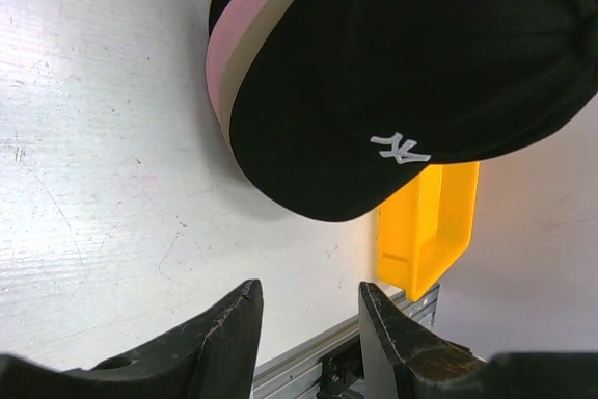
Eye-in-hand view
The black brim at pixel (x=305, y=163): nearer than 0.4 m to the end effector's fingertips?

Yes

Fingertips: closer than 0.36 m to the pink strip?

Yes

